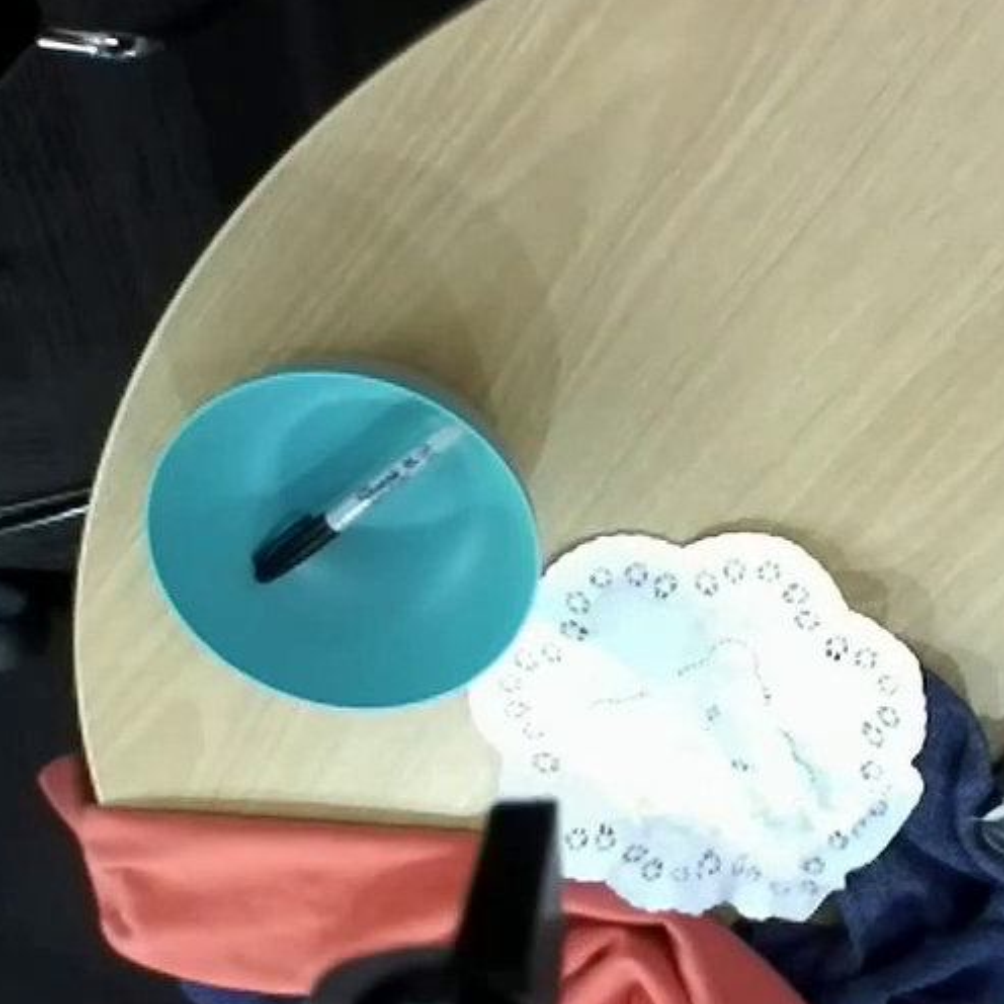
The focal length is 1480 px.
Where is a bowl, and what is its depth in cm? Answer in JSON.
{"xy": [385, 640], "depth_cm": 71.0}
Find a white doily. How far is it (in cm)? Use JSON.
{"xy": [709, 723], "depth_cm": 77.8}
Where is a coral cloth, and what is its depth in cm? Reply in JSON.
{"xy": [282, 897], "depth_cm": 81.7}
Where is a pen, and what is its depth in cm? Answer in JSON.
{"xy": [359, 505], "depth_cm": 65.3}
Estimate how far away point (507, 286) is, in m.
0.644
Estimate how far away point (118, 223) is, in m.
1.362
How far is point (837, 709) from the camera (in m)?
0.765
